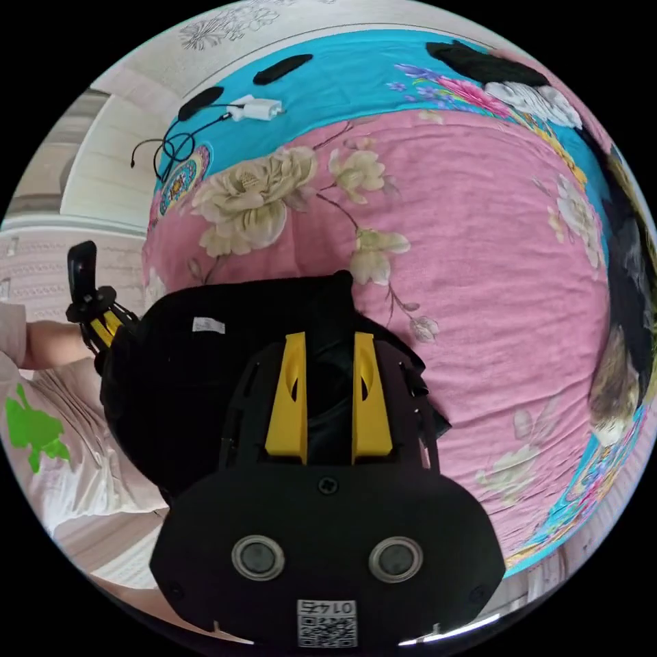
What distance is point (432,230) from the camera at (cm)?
16.4 centimeters
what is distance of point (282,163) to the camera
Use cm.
20.4 centimeters
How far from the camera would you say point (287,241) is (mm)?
211 millimeters
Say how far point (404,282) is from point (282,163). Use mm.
237 millimeters
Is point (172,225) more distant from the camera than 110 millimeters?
Yes
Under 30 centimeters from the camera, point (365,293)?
Yes
